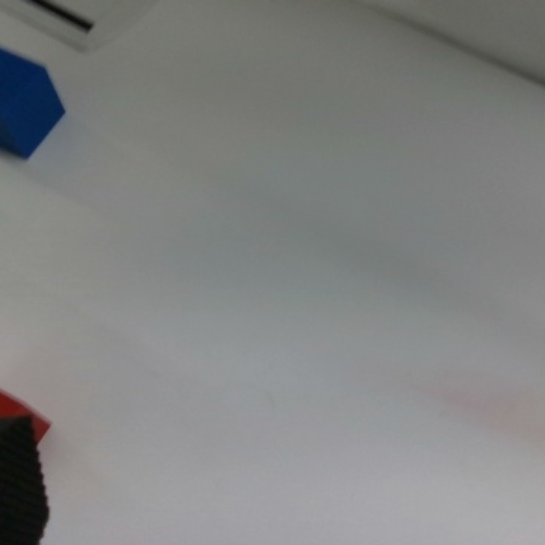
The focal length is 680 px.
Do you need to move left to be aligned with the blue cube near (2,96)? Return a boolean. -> true
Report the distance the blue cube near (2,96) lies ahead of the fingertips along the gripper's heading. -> About 0.382 meters, forward only.
